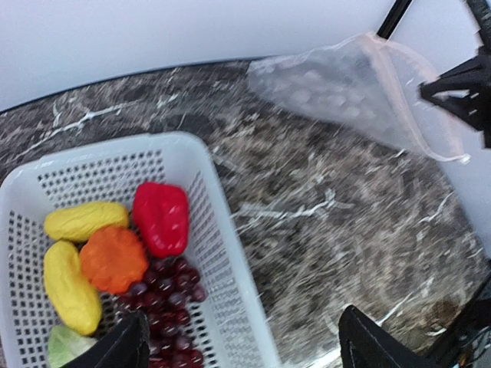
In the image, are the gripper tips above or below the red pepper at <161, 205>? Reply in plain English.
In the image, the gripper tips are below the red pepper at <161, 205>.
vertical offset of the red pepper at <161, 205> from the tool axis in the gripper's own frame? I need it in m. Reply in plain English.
In the end effector's frame, the vertical correction needed to align with the red pepper at <161, 205> is 0.053 meters down.
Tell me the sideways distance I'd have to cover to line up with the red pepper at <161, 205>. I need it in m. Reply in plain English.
Measured sideways from the fingers, the position of the red pepper at <161, 205> is 0.093 meters left.
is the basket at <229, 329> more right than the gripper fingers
No.
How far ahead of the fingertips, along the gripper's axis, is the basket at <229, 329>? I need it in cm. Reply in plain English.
The fingertips would draw level with the basket at <229, 329> after a forward move of 11.4 centimeters.
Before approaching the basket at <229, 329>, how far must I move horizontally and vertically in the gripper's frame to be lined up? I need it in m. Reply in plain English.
Aligning the claw with the basket at <229, 329> in the end effector's frame takes 0.014 meters left and 0.169 meters down.
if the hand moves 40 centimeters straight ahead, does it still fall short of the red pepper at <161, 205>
No.
